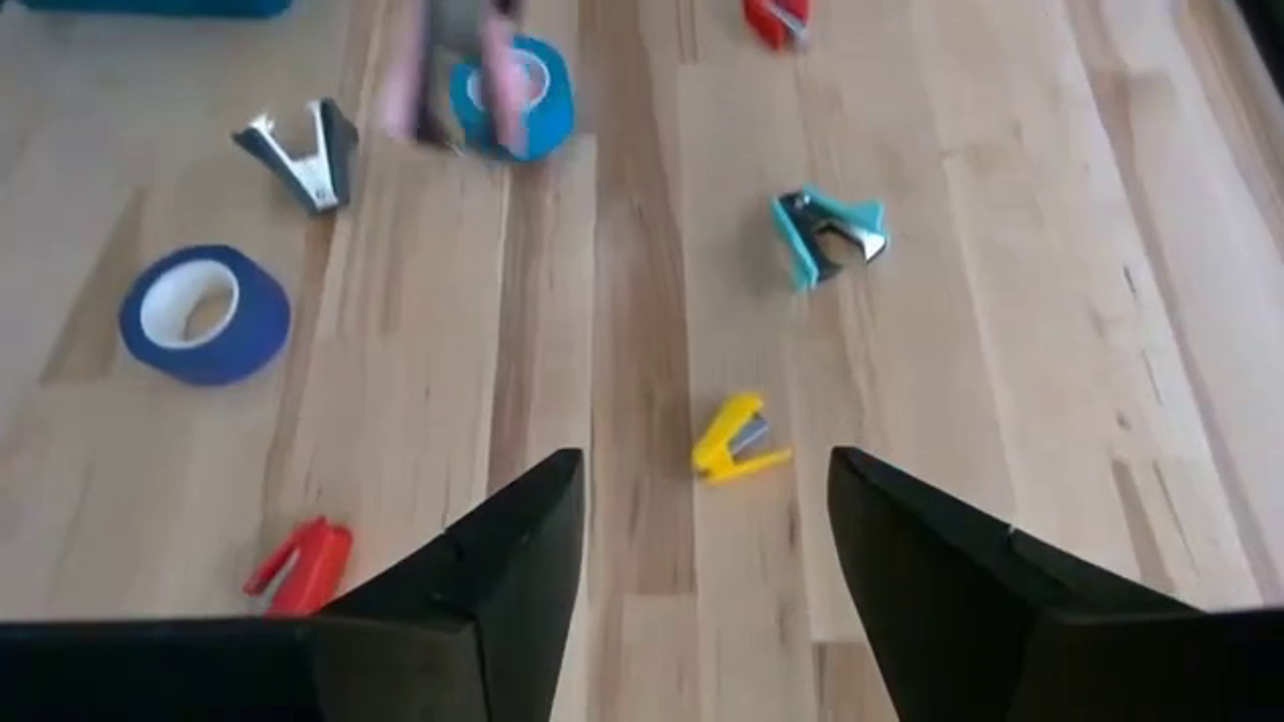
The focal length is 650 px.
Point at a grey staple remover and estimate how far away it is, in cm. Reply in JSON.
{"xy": [317, 185], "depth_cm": 32.2}
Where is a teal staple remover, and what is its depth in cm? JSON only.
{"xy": [835, 223], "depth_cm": 30.4}
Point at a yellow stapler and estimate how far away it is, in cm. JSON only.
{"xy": [733, 436], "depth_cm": 27.0}
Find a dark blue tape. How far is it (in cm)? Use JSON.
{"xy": [201, 317], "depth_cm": 31.0}
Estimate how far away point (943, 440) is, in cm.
28.2
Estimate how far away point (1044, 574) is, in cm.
6.4
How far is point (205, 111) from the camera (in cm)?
35.8
